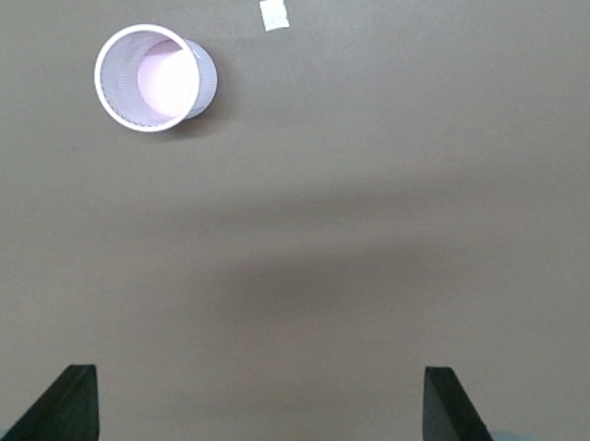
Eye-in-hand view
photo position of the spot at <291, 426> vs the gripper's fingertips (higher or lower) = Lower
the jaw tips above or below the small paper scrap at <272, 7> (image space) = Below
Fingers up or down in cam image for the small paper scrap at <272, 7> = Up
